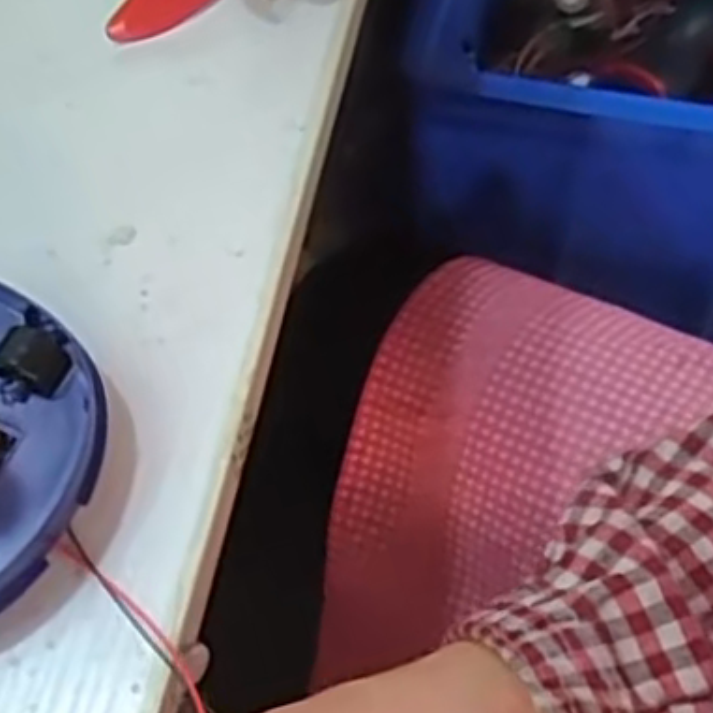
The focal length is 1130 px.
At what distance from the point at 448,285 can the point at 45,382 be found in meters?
0.289

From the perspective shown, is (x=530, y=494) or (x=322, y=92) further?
(x=530, y=494)

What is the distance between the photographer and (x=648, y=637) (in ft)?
0.942

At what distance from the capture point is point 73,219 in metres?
0.362

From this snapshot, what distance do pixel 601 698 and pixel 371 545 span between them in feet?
0.935

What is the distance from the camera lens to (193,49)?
1.293ft

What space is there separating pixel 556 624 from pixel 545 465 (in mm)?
224

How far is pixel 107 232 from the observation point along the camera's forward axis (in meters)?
0.359

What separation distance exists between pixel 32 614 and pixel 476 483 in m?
0.269

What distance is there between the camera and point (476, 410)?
0.529 meters

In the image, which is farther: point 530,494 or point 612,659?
point 530,494

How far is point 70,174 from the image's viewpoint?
37.1 cm

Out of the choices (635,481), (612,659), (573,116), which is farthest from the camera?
(573,116)

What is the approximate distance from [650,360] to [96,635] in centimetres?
30.6

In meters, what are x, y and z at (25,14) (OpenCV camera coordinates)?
(-0.123, -0.127, 0.409)

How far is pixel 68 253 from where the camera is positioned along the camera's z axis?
0.358m

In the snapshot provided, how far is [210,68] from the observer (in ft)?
1.279

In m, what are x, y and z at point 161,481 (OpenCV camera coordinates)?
(-0.055, 0.035, 0.318)

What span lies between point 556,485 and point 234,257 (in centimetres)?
21.5

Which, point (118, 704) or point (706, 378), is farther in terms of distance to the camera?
point (706, 378)

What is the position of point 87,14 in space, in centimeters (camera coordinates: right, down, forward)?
(-9.8, -12.5, 40.3)

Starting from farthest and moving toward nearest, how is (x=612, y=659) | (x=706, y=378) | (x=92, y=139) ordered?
(x=706, y=378)
(x=92, y=139)
(x=612, y=659)

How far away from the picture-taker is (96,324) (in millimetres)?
344
